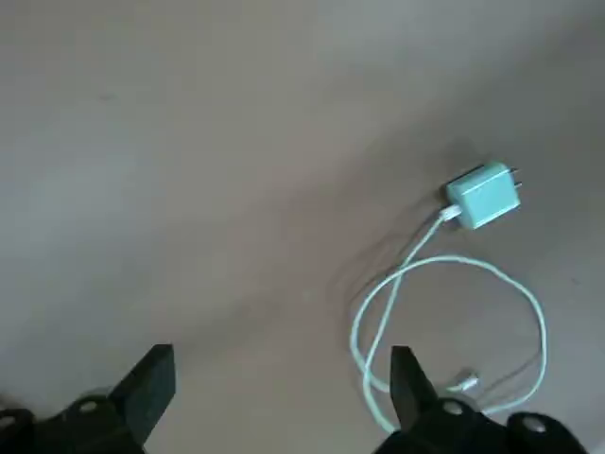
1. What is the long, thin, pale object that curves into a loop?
A charging cable
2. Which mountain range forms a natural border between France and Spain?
The Pyrenees form a natural border between France and Spain.
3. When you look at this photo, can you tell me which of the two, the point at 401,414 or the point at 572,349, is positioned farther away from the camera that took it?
the point at 572,349
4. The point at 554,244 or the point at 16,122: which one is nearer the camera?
the point at 16,122
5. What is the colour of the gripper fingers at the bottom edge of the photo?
Black
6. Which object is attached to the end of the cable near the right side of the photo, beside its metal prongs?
The power adapter block
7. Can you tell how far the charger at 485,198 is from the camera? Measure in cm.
roughly 30.0 centimetres
